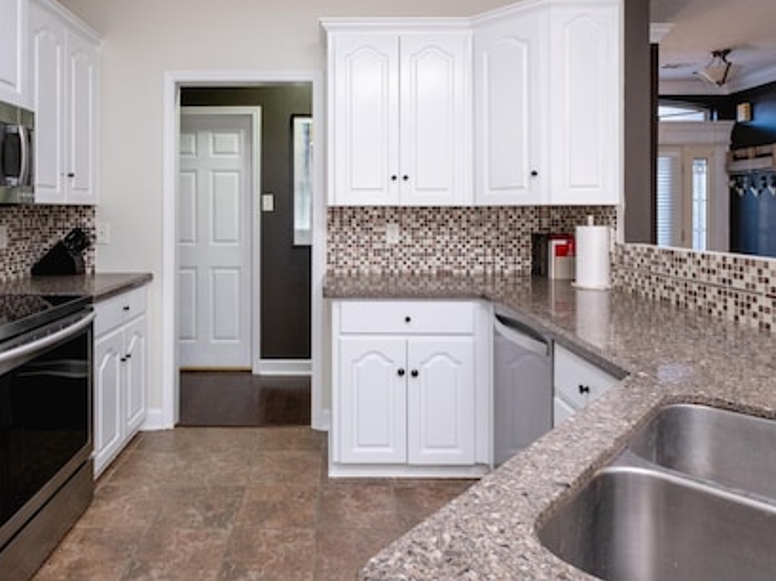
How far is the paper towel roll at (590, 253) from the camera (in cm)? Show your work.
Endpoints: (594, 225), (592, 289)
Physical size ≈ 28.7 cm
Size in the image = √((594 - 592)² + (289 - 225)²) = 64 px
Focal length ≈ 590 px
Distance from the camera = focal length × physical size / size in the image = 590 × 28.7 / 64 = 264.6 cm
